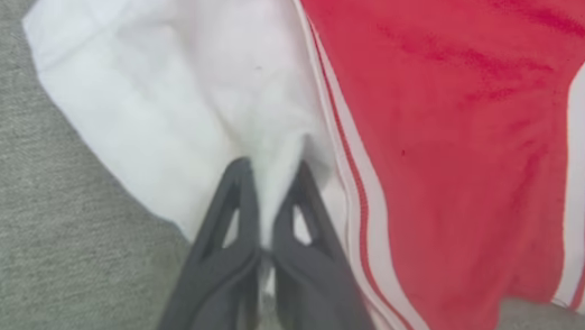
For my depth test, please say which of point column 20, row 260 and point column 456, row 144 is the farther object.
Point column 456, row 144.
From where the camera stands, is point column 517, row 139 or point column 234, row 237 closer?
Point column 234, row 237.
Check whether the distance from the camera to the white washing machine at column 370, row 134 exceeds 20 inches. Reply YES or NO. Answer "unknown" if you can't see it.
unknown
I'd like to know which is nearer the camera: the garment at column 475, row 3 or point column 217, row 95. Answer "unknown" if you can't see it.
Point column 217, row 95.
